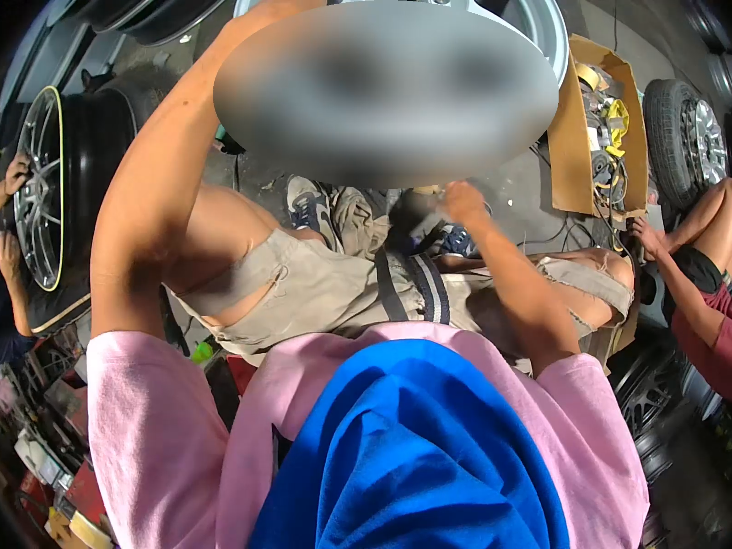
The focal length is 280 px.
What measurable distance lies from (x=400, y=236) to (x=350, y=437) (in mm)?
585

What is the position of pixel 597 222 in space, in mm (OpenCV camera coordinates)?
(722, -171, 646)

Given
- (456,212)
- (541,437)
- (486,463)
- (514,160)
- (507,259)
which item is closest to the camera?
(486,463)

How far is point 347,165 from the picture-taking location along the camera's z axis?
0.63m

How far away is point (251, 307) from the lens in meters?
0.28

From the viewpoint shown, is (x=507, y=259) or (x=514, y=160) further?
(x=514, y=160)

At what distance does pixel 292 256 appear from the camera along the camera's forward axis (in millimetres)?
338

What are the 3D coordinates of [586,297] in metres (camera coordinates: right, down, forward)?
(0.328, 0.030, 0.322)

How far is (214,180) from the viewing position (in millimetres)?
657

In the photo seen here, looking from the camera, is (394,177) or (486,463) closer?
(486,463)

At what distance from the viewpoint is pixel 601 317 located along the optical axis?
1.055 ft

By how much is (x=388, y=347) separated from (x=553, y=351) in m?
0.22

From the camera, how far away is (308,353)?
314mm

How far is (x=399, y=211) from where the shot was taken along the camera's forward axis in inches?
27.52

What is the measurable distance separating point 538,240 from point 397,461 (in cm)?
74.1

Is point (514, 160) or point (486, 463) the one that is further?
point (514, 160)

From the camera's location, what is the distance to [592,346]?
0.68 meters

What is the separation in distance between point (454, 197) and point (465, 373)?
34.0 centimetres

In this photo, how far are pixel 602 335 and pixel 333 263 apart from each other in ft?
2.74

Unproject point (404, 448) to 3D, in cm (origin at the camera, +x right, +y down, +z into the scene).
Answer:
(2.5, 11.4, 15.8)

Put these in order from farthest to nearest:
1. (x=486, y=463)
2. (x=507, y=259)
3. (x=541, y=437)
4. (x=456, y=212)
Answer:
(x=456, y=212) > (x=507, y=259) > (x=541, y=437) > (x=486, y=463)

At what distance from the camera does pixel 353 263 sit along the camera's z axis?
0.45 meters

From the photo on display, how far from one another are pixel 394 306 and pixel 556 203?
0.55 m
